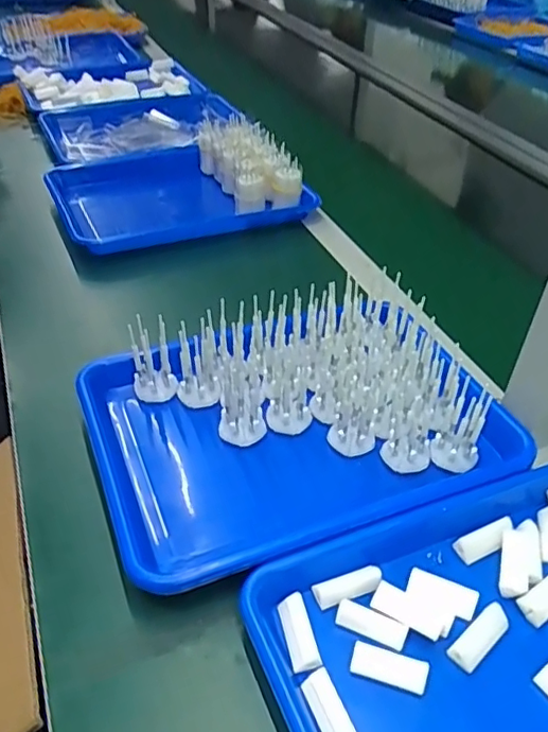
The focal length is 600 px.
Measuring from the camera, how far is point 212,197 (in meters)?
0.95

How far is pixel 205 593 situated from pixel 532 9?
86.25 inches

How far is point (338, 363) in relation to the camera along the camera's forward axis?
553 millimetres

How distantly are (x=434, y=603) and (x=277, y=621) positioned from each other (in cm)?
10.3

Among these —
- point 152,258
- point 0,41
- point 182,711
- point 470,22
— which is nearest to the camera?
point 182,711

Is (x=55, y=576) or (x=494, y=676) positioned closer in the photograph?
(x=494, y=676)

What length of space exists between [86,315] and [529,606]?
533mm

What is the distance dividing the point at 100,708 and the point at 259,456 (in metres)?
0.22

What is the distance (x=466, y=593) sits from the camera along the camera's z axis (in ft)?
1.26

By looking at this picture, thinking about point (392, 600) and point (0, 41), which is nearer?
point (392, 600)

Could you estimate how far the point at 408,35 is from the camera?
202.3 centimetres

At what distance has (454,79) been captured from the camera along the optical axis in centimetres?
230.1

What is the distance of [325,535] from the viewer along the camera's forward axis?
0.41m

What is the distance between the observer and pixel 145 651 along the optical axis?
14.49 inches

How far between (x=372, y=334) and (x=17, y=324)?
42.1 centimetres

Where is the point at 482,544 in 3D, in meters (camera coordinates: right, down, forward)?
(0.151, 0.130, 0.423)

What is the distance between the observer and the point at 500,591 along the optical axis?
39.3 centimetres

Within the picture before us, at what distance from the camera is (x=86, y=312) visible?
694 mm

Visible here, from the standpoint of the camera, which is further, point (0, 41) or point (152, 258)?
point (0, 41)

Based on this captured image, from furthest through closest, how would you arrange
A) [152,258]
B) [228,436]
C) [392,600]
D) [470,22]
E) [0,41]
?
[470,22]
[0,41]
[152,258]
[228,436]
[392,600]

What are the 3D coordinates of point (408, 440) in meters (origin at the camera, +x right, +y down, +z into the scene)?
(0.108, 0.060, 0.477)

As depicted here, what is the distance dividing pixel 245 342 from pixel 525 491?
267 mm

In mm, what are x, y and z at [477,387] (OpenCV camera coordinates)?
(159, 18, 466)
